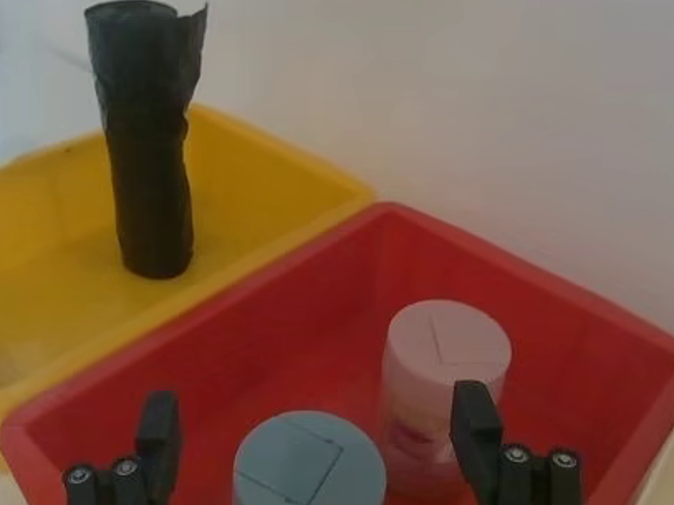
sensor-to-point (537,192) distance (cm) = 39.0
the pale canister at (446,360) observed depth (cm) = 25.6
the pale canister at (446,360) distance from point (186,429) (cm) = 13.0
